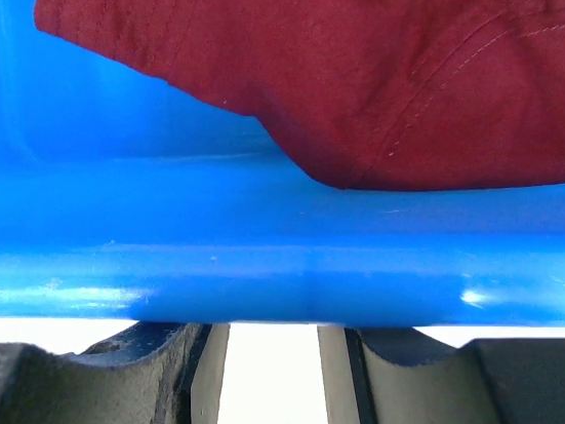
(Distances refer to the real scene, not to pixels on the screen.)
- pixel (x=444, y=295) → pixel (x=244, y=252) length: 4 cm
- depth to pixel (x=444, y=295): 8 cm
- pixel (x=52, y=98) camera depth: 20 cm
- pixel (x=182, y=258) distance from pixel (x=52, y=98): 16 cm
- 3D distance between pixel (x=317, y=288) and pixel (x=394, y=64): 10 cm
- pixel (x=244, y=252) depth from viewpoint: 9 cm
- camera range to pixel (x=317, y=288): 8 cm
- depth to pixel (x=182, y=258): 9 cm
